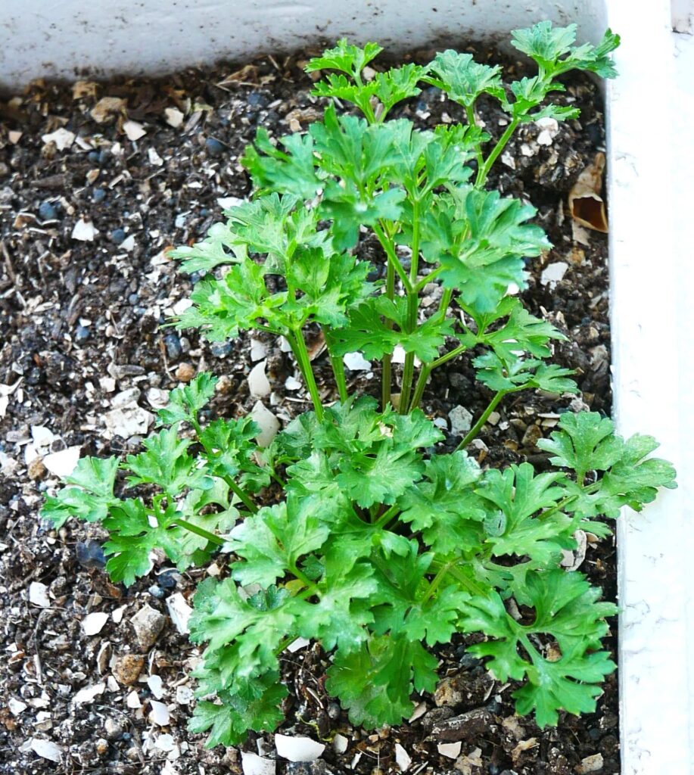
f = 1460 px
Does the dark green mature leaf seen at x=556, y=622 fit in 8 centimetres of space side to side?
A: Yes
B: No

A

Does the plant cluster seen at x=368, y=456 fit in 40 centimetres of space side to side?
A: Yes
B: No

A

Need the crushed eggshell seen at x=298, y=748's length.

1.5 centimetres

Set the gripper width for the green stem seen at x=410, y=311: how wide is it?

0.3 centimetres

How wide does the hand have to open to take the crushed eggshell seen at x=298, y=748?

0.8 centimetres

